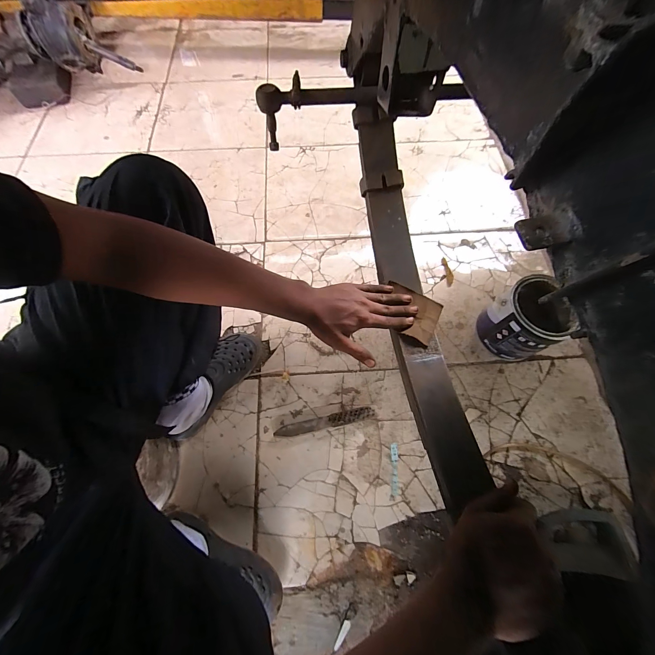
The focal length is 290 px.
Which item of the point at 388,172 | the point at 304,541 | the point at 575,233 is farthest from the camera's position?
the point at 304,541

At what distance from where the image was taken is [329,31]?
3.873 feet

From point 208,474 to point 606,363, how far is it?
65.0 centimetres

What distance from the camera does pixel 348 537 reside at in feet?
1.857

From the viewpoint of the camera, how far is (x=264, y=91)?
0.457 meters

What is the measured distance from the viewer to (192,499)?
57.1cm

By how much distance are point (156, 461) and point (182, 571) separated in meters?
0.239

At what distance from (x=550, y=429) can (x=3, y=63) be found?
1872 mm

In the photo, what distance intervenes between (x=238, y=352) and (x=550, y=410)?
2.327 ft

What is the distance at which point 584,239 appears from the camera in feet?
0.500

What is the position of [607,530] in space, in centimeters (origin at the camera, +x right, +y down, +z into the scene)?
(49.5, 35.9, 50.9)

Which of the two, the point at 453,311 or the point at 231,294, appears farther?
the point at 453,311

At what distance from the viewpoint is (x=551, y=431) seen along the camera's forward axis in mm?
621

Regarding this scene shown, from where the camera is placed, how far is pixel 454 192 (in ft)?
2.911

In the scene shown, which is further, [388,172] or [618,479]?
[618,479]

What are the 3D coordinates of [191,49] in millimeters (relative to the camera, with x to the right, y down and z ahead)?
(-544, -1115, 1152)

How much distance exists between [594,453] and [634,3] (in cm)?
76.9

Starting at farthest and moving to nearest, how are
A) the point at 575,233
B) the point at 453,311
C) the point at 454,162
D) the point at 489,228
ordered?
the point at 454,162 > the point at 489,228 > the point at 453,311 > the point at 575,233

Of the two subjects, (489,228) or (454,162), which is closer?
(489,228)

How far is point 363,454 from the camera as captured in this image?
62.4cm

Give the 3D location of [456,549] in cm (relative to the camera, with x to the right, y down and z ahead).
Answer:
(13.6, 23.4, 30.4)

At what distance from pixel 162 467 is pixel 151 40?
1.593 meters

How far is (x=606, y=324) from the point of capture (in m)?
0.148
